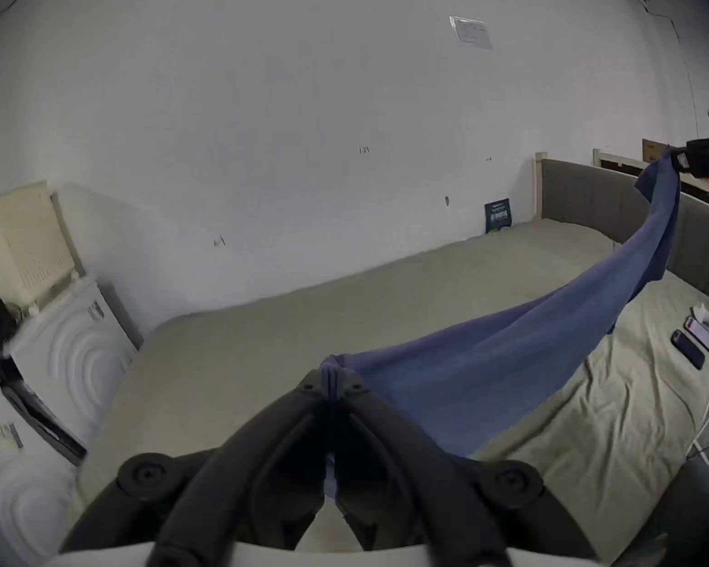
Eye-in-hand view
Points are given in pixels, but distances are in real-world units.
Question: The spot at pixel <487, 278> from the spot at pixel <335, 95>, distance?
Answer: 84.3cm

Question: Is the spot at pixel <419, 210> nearer to the point the photo was taken from than the spot at pixel <487, 278>?
Answer: no

Question: How far does the spot at pixel <192, 76> lie from the point of view of this shot?
Answer: 60.3cm

Question: Depth-wise, how much farther is the spot at pixel <501, 244> than the spot at pixel <335, 95>?
Answer: 22.5cm

Question: What distance is there between the spot at pixel <501, 244> and the spot at pixel <134, 338>?
Answer: 182.8cm

Question: Guess how far the spot at pixel <360, 69> is from the lens.
Answer: 74.2cm

Question: Next, the distance between the spot at pixel <192, 76> and the spot at pixel <419, 210>.
Answer: 106.7cm

